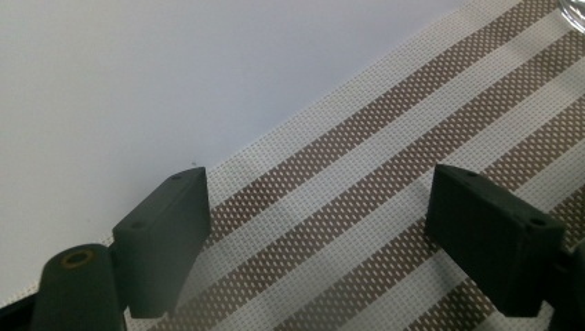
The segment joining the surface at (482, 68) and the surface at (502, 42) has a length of 18 mm.
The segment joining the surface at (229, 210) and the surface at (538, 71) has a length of 135 mm.
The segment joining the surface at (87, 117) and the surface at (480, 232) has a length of 152 mm.
